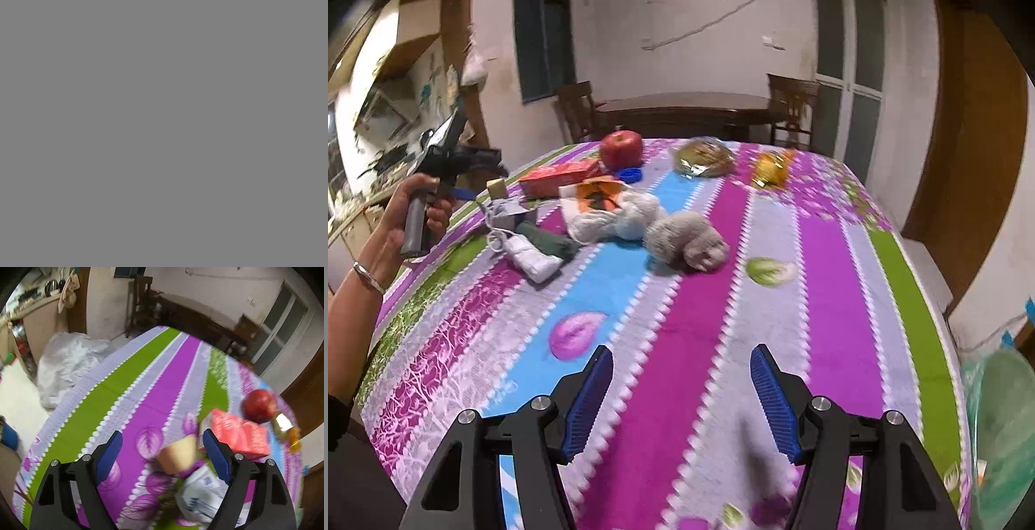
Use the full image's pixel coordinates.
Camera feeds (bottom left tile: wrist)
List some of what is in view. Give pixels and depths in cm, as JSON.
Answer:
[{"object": "white crumpled packet", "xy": [202, 491], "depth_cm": 10.0}, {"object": "tan block", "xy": [177, 456], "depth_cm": 10.7}]

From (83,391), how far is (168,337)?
0.292 meters

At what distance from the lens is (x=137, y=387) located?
20.1 centimetres

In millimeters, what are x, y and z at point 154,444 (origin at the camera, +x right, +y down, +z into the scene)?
(-11, 56, 155)

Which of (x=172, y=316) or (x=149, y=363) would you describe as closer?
(x=149, y=363)

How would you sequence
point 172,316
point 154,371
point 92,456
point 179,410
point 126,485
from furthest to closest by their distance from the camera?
point 172,316 → point 154,371 → point 179,410 → point 126,485 → point 92,456

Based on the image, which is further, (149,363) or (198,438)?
(149,363)

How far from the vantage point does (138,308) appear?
1.417 metres

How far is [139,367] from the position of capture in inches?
9.10

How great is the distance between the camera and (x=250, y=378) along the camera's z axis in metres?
0.364

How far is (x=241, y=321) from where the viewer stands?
1359 mm

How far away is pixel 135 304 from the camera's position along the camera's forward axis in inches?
50.29

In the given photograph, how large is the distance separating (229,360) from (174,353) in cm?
22.2

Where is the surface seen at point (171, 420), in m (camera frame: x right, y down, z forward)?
(0.011, 0.028, 0.182)

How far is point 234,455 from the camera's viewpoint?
0.238 feet

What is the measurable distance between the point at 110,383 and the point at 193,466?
0.585 ft

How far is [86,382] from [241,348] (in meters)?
2.337

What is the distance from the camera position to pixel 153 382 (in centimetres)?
21.8
